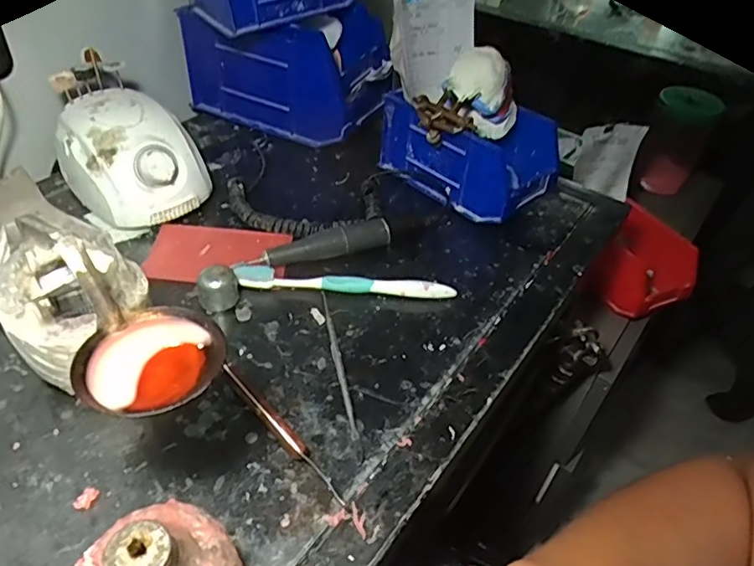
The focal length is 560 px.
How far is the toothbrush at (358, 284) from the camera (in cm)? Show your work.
Edge pixels: (235, 275), (456, 290)
True span across the line of sight ≈ 18.9 cm
Apparent span = √((456 − 235)² + (290 − 275)²) = 222 px
Depth = focal length × true span ÷ apparent span = 560 × 18.9 ÷ 222 = 47.7 cm
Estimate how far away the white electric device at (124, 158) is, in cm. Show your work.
Edge pixels: (57, 160), (203, 160)
True span across the line of sight ≈ 13.9 cm
Apparent span = 203 − 57 = 146 px
Depth = focal length × true span ÷ apparent span = 560 × 13.9 ÷ 146 = 53.3 cm
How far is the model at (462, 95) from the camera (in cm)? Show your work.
Edge pixels: (412, 102), (515, 102)
True span across the line of sight ≈ 9.8 cm
Apparent span = 515 − 412 = 103 px
Depth = focal length × true span ÷ apparent span = 560 × 9.8 ÷ 103 = 53.3 cm
